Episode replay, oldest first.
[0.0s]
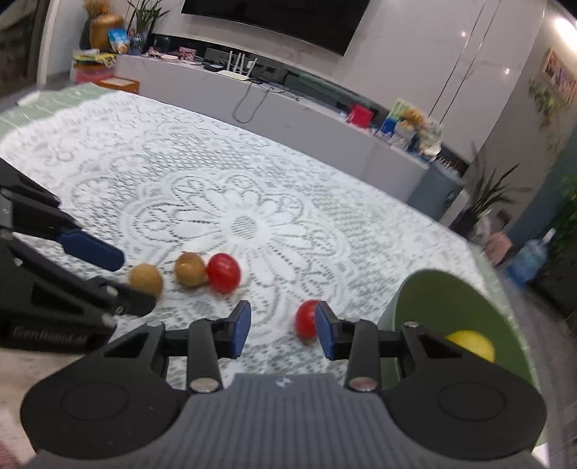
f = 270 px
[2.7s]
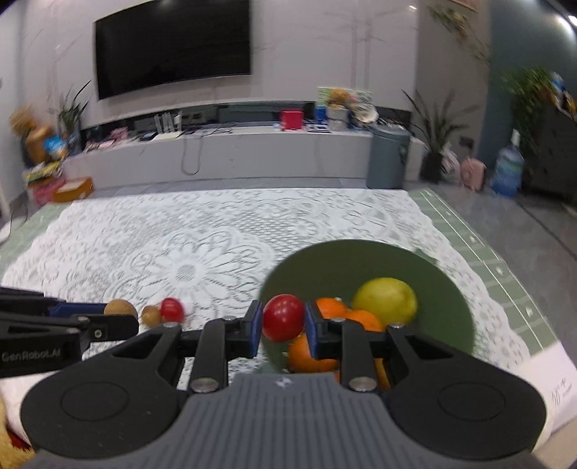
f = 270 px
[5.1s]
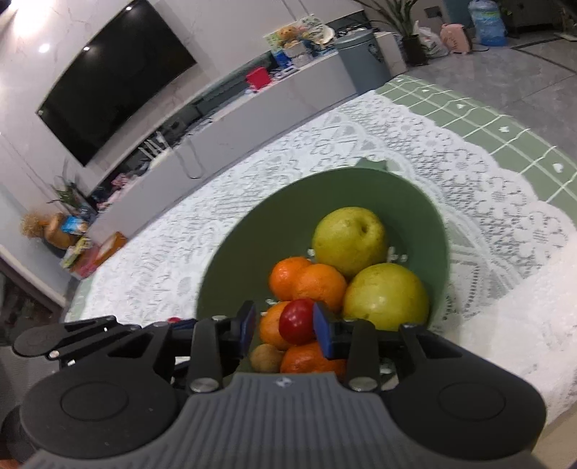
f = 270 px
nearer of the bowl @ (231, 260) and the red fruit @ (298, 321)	the red fruit
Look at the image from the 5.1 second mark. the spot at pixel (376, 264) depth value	0.2 m
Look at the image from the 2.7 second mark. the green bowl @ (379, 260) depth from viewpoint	0.3 m
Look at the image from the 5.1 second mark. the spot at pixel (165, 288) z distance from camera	0.4 m
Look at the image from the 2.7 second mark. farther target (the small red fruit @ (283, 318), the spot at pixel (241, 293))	the spot at pixel (241, 293)
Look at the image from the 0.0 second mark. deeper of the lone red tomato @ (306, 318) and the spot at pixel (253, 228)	the spot at pixel (253, 228)
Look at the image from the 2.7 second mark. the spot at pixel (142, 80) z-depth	1.5 m
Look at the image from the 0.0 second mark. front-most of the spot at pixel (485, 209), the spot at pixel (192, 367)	the spot at pixel (192, 367)
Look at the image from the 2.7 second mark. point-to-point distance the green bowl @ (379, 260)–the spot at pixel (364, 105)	1.8 m
